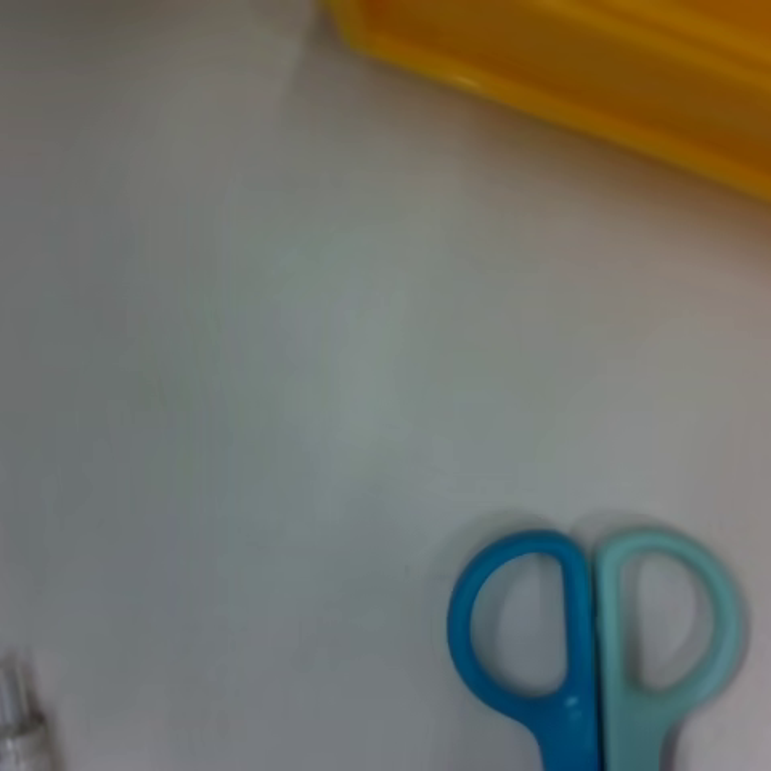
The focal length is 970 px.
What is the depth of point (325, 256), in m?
0.19
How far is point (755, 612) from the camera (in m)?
0.18
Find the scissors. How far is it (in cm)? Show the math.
Pixel: (598, 705)
Opposite edges: (450, 649), (742, 649)
Span in the image = 742 - 450 = 292 px
Real span ≈ 5.5 cm
Depth = focal length × real span / span in the image = 970 × 5.5 / 292 = 18.3 cm
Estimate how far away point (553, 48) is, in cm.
15.3
